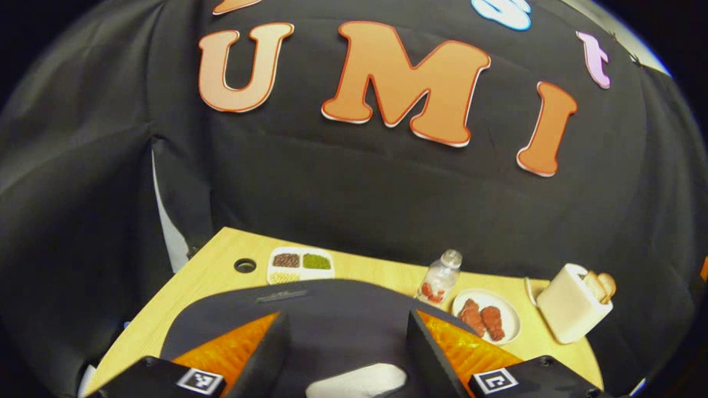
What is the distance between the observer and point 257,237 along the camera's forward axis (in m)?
0.72

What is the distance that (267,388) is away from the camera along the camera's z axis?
80mm

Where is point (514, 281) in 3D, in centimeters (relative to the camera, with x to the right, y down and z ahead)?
(54.3, 29.8, 65.3)

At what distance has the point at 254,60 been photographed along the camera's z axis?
52.2 cm

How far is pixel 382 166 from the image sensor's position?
0.59m

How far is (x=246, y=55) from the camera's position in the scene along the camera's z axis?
520 millimetres

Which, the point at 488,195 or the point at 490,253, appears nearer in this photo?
the point at 488,195

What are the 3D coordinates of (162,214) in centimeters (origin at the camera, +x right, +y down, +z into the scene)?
(-79.6, 5.1, 80.0)

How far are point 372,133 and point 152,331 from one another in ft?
2.29

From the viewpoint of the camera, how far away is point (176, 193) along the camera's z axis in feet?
2.55

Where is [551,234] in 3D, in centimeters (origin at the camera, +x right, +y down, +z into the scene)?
(63.8, 10.8, 59.7)

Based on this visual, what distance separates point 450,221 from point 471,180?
0.453 ft

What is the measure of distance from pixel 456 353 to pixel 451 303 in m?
0.54

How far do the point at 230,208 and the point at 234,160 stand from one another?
20.1cm

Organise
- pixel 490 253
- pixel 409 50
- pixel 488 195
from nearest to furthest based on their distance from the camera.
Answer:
pixel 409 50 < pixel 488 195 < pixel 490 253

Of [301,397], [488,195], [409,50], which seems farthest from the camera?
[488,195]

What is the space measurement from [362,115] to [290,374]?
0.56 metres

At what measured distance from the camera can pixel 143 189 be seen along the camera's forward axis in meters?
0.67

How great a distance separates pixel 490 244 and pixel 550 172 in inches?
11.84

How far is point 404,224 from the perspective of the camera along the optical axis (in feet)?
2.13

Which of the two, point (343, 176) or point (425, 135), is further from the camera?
point (343, 176)

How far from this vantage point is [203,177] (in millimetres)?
760
